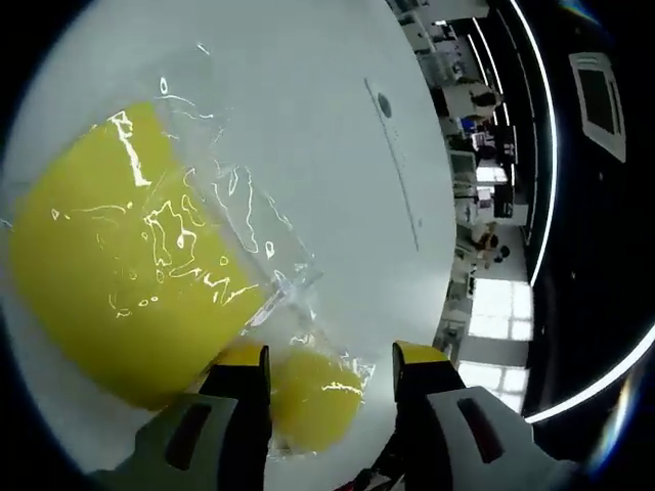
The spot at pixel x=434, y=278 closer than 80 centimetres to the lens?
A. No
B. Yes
B.

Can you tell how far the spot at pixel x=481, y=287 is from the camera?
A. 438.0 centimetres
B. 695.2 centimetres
A.

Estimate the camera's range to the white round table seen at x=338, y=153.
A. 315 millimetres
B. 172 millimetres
B.

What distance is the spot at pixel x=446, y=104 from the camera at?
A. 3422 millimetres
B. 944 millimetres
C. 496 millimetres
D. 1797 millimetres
D.

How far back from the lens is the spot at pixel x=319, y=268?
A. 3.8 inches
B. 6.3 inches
B.

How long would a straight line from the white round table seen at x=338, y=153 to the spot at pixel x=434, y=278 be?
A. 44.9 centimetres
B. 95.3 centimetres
A.

